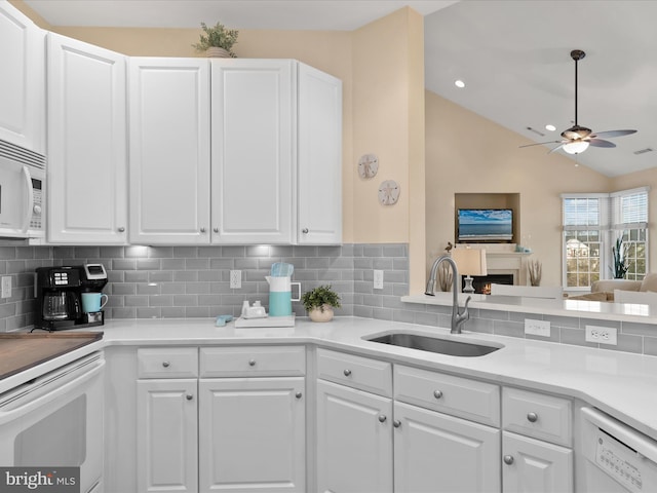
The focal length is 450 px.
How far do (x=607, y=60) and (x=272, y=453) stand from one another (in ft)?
16.6

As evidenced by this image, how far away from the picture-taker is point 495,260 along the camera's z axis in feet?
25.4

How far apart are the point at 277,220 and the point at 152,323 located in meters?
1.00

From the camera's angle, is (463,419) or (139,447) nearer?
(463,419)

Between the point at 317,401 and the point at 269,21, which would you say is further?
the point at 269,21

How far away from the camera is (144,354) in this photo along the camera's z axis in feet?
7.39

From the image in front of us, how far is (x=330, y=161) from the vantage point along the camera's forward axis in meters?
2.82

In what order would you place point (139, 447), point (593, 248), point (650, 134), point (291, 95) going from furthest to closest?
point (593, 248) > point (650, 134) > point (291, 95) > point (139, 447)

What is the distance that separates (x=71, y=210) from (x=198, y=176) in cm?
68

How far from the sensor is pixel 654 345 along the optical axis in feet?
5.99

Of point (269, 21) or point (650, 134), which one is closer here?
point (269, 21)

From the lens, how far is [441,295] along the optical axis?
9.23 feet

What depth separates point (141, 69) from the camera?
2576 millimetres

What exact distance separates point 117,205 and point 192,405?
3.86 ft

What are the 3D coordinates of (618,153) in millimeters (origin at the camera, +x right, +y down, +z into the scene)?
(4703, -1507, 7246)

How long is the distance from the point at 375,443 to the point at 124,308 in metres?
1.80

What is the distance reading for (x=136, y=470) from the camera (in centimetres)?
225

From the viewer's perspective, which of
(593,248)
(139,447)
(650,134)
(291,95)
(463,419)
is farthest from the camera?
(593,248)

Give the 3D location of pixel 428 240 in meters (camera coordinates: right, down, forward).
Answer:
(1.68, -0.09, 7.50)

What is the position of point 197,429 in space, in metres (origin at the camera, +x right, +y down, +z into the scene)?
(-0.66, 0.92, 2.25)

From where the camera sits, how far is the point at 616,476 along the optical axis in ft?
4.10

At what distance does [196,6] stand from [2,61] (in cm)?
116

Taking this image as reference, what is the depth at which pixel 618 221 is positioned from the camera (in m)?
8.18
